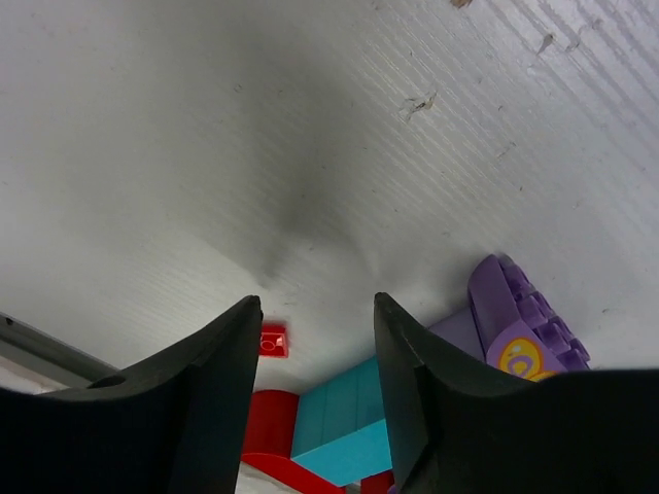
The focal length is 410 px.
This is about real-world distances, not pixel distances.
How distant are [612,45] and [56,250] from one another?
191 millimetres

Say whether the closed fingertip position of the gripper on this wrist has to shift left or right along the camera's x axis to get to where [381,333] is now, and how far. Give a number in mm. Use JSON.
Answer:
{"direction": "right", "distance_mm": 20}

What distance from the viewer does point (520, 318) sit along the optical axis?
11.9 centimetres

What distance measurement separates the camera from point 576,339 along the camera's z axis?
15.5cm

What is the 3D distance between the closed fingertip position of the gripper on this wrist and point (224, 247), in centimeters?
3.9

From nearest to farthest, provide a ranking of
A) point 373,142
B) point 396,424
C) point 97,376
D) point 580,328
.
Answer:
1. point 396,424
2. point 373,142
3. point 580,328
4. point 97,376

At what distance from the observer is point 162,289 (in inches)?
6.39

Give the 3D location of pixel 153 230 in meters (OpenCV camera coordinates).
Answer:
(-0.063, -0.007, 0.145)

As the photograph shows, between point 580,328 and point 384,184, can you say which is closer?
point 384,184

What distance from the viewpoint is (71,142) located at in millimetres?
127

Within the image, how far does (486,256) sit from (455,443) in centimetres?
9.8

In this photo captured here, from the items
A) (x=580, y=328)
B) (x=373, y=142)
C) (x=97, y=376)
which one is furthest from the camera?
(x=97, y=376)

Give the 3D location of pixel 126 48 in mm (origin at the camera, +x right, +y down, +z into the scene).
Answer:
(-56, -54, 109)

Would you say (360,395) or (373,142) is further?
(360,395)

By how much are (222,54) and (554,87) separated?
89 millimetres

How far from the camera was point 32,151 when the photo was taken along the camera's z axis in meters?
0.129

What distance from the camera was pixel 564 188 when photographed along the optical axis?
0.125 meters

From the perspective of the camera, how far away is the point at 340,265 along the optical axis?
0.148 meters

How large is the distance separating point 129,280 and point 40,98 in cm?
7.1

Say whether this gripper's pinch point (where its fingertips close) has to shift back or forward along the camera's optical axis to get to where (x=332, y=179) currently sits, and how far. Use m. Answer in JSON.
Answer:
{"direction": "back", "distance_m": 0.021}

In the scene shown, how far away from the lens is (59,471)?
0.147 feet

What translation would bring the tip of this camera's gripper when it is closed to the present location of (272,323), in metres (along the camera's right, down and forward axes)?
(-0.019, 0.011, 0.020)

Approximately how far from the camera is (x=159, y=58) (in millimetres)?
110

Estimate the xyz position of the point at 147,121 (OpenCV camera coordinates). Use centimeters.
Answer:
(-5.5, -3.8, 12.1)

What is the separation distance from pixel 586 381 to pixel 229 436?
9.0 centimetres

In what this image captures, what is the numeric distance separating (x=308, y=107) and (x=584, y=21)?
72mm

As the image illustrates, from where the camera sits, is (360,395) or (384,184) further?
(360,395)
